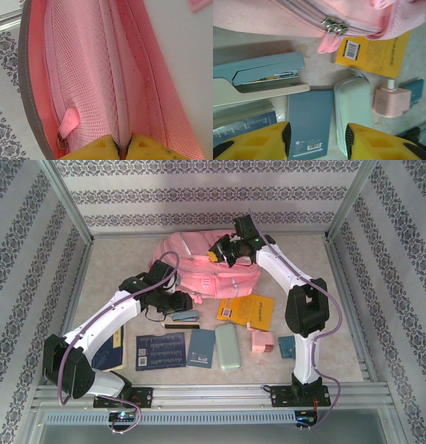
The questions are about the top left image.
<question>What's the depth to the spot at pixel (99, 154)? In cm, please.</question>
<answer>Looks like 7.3 centimeters.</answer>
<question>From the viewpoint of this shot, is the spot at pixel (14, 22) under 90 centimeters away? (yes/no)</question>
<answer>yes</answer>
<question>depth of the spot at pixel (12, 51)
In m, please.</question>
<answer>The camera is 0.660 meters from the spot at pixel (12, 51).</answer>
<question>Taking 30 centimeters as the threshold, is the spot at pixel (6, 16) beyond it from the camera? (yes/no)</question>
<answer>yes</answer>
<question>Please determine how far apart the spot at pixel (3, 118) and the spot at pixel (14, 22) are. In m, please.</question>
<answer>approx 0.309 meters</answer>
